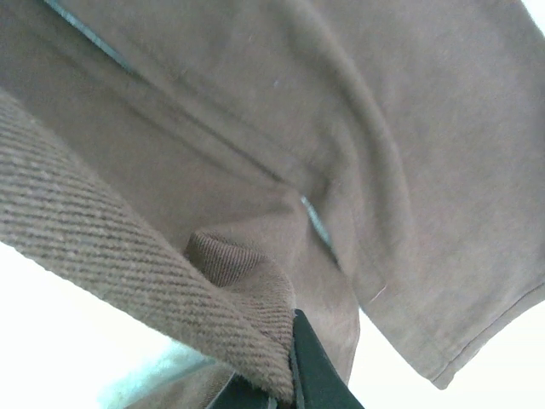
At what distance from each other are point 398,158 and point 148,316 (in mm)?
210

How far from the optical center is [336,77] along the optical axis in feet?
0.715

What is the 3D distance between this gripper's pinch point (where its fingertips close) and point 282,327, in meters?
0.017

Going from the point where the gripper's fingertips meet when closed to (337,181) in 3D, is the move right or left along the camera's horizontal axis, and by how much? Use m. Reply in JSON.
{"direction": "right", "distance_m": 0.041}

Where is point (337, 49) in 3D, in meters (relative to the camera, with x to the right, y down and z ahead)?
(0.040, -0.100, 0.215)

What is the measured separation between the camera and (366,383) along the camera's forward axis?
0.886 feet

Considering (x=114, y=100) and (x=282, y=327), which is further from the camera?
(x=114, y=100)

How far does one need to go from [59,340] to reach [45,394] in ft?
0.140

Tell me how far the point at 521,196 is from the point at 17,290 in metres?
0.366

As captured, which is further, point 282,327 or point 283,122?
point 283,122

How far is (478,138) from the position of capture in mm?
243

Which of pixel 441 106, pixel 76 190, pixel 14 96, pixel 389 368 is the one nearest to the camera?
pixel 76 190

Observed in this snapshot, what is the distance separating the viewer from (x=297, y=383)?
6.1 centimetres

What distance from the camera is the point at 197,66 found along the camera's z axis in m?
0.205

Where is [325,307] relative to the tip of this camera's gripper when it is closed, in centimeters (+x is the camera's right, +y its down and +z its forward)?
(3.2, 3.6, 13.7)

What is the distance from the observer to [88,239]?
62 mm

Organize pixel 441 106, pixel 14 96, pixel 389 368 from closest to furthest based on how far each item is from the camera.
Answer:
pixel 14 96 < pixel 441 106 < pixel 389 368

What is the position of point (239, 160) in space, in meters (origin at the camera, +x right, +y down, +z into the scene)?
(-0.024, -0.029, 0.220)

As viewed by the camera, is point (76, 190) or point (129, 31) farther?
point (129, 31)

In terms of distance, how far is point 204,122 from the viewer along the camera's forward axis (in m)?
0.212

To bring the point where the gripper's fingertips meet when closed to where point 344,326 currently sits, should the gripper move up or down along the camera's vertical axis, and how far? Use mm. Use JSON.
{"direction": "down", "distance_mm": 53}

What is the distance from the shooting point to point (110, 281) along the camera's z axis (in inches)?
2.43

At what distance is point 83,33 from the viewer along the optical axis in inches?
7.55

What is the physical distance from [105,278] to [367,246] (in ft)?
0.687

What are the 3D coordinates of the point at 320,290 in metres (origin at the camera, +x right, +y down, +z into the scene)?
(0.031, 0.058, 0.231)

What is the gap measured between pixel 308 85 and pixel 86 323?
21.7cm

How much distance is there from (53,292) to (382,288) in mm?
230
